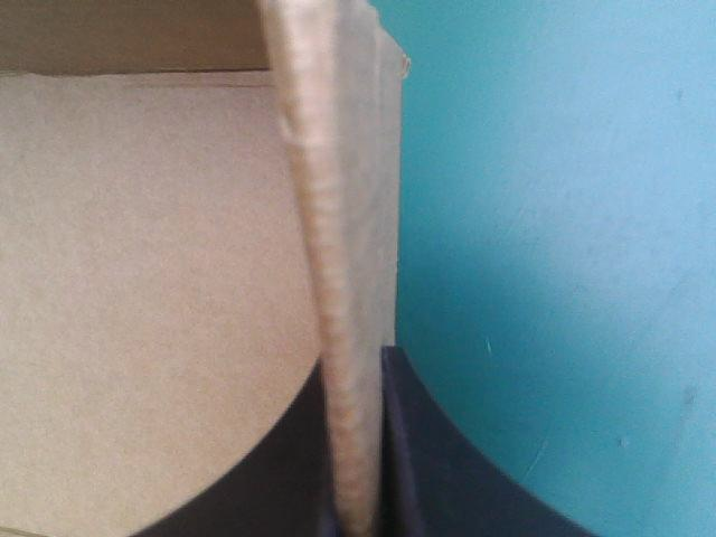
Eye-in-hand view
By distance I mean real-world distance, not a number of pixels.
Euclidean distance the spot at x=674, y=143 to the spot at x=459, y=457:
269 millimetres.
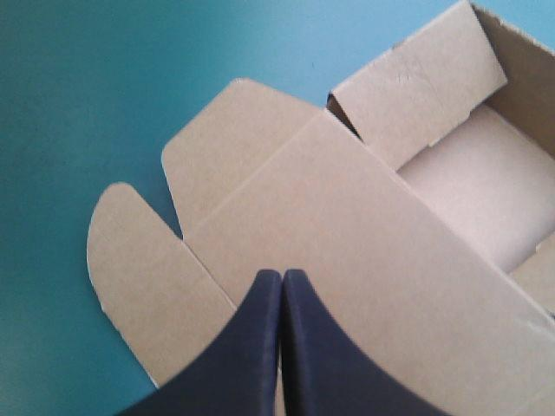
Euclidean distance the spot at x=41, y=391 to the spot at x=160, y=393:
383 millimetres.
